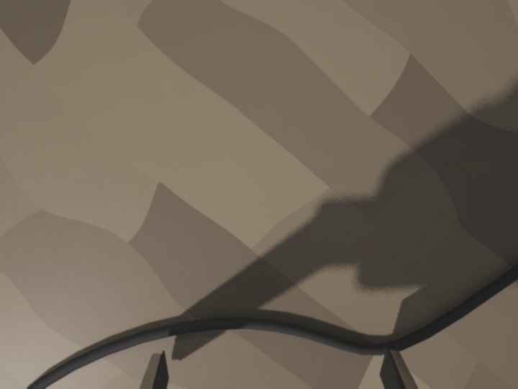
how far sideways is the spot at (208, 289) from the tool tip left 2.6 centimetres
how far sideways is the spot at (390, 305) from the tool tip right 4.8 centimetres
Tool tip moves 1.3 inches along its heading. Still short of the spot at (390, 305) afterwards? no
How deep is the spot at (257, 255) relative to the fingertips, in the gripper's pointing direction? ~2.2 centimetres
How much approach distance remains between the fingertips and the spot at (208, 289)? ~1.7 centimetres
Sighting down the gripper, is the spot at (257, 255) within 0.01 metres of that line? no
